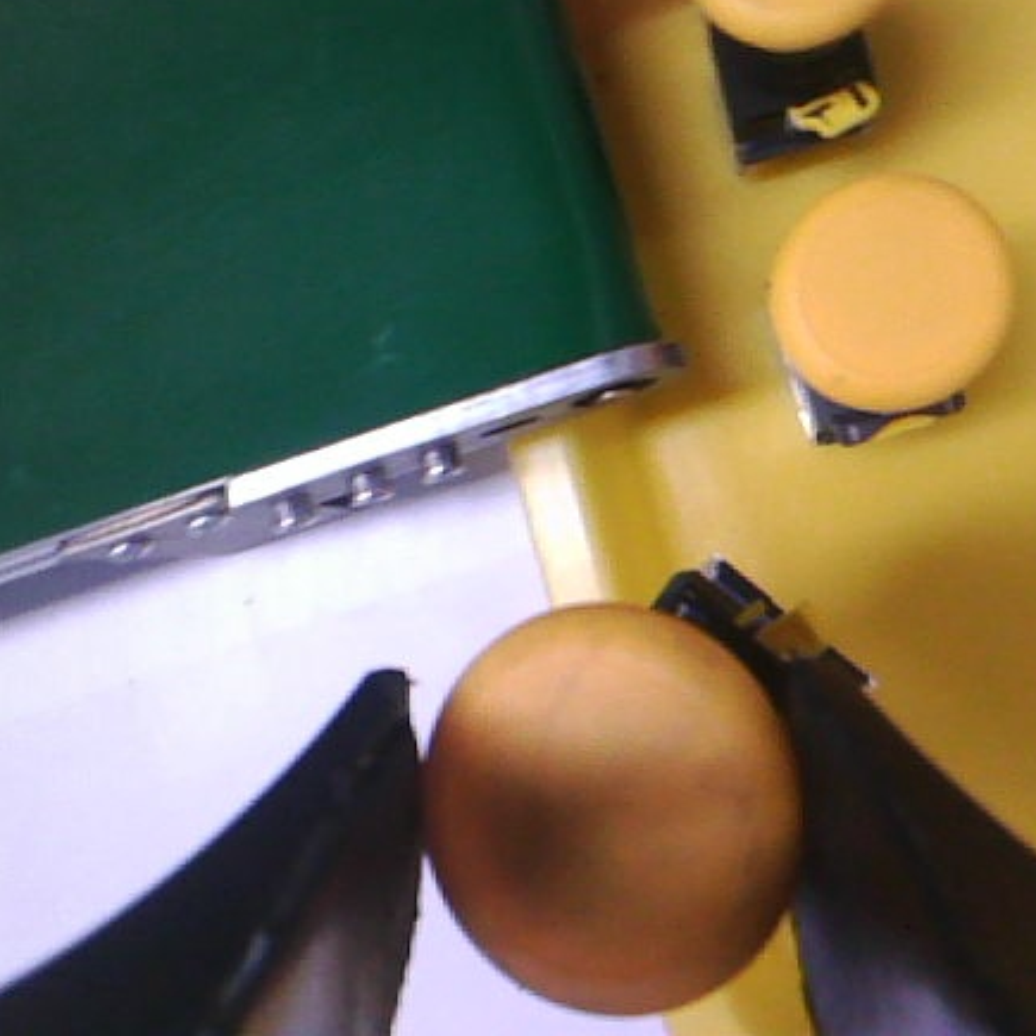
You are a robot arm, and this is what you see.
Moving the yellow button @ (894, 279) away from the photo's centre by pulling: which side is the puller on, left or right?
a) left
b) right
b
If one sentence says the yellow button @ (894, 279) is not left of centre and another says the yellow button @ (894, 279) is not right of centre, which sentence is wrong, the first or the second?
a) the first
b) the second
b
